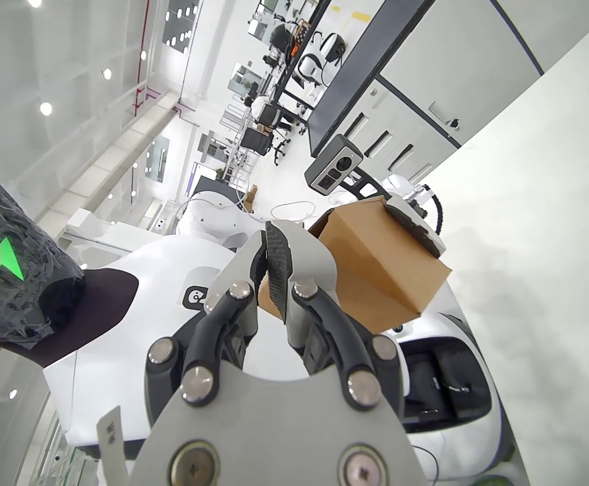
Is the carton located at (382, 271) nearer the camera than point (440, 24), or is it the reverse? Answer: the carton located at (382, 271)
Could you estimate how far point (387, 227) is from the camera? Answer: 16.4 cm
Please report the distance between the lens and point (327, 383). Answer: 6.1 cm
